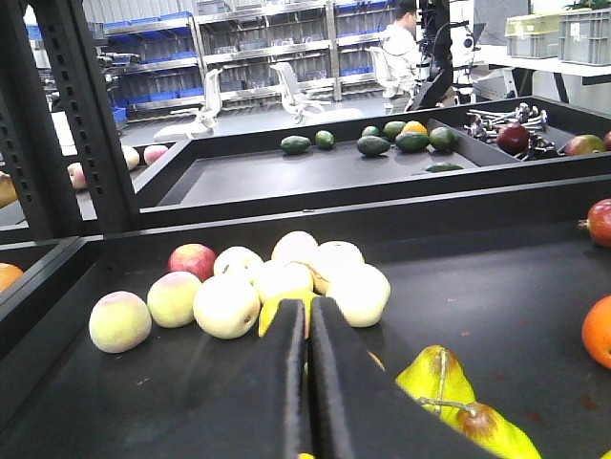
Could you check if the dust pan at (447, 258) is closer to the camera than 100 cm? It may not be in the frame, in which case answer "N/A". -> N/A
Work out how far the black display tray at (495, 288) is from the camera's viewpoint. It may not be in the frame, in which case answer "N/A". -> 66.3 cm
